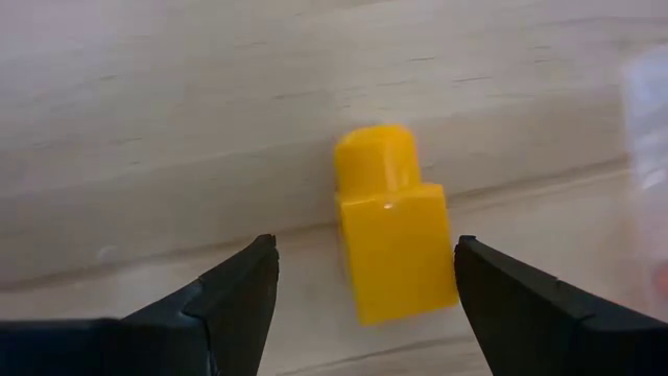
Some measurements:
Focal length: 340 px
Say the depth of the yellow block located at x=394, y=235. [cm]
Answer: 10.0
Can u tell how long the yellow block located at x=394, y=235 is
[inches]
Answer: 2.3
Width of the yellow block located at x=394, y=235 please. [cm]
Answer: 3.2
